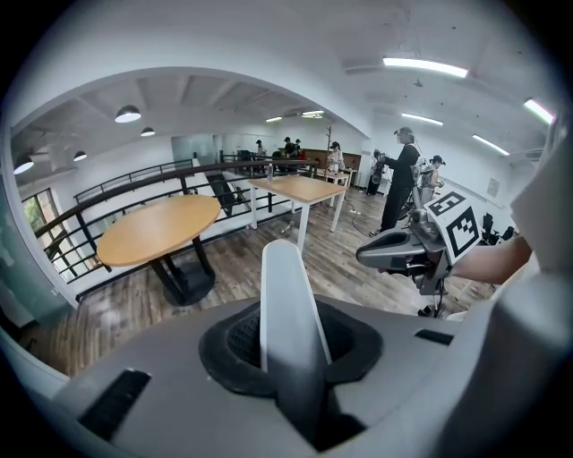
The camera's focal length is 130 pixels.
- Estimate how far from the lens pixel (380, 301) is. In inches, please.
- 44 inches
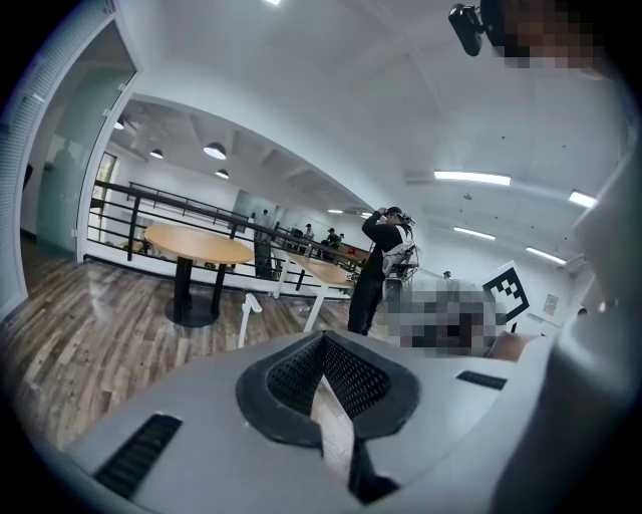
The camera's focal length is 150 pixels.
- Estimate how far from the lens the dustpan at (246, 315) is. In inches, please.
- 21 inches
